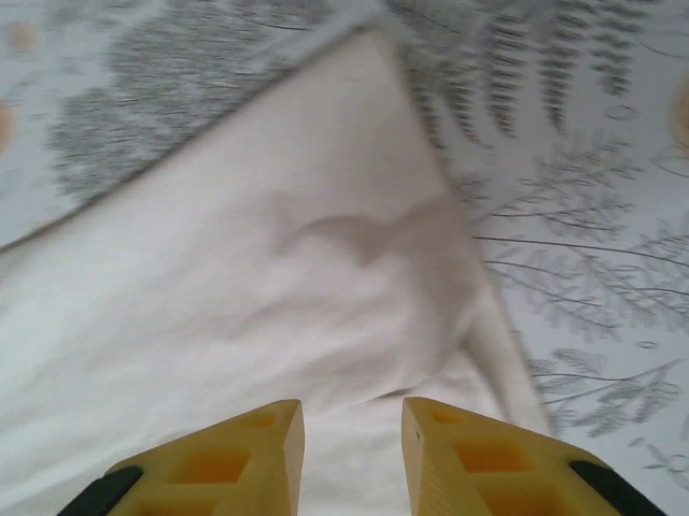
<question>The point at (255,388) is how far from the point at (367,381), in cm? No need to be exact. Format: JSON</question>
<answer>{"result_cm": 5}</answer>
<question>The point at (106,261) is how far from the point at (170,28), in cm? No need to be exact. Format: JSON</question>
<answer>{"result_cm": 11}</answer>
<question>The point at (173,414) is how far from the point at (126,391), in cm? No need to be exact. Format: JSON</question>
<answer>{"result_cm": 3}</answer>
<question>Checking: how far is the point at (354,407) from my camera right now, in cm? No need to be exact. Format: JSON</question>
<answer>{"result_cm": 18}</answer>
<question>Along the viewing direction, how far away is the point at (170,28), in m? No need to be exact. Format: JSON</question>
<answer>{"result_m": 0.19}</answer>
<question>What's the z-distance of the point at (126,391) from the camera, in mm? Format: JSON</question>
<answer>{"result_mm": 202}</answer>
